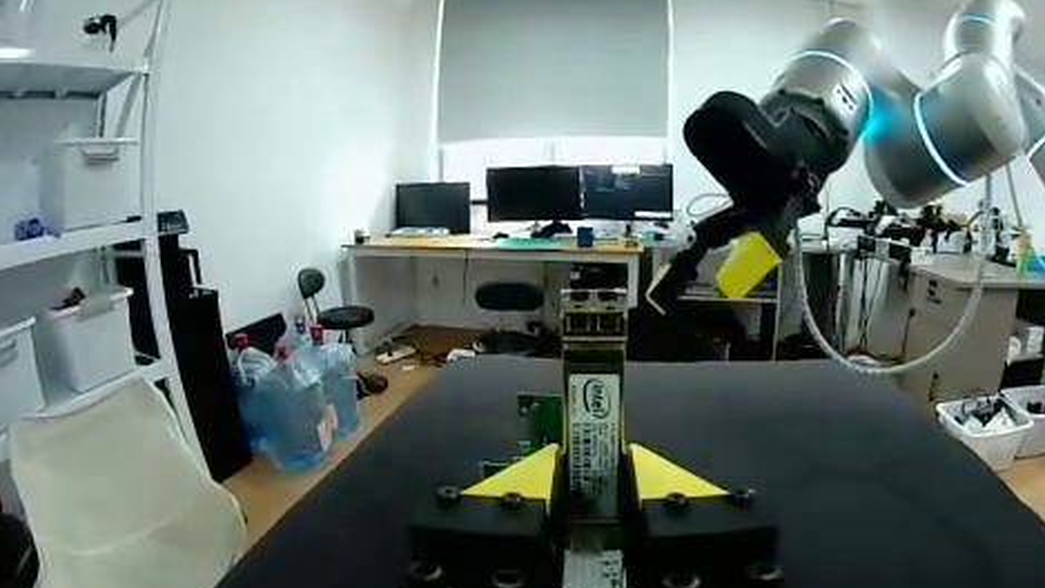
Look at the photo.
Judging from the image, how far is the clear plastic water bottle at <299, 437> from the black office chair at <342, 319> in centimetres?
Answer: About 76.7 cm.
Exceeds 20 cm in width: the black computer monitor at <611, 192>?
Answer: Yes.
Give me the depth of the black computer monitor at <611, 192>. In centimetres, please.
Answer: About 286.5 cm.
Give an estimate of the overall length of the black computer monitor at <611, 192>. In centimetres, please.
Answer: About 55.0 cm.
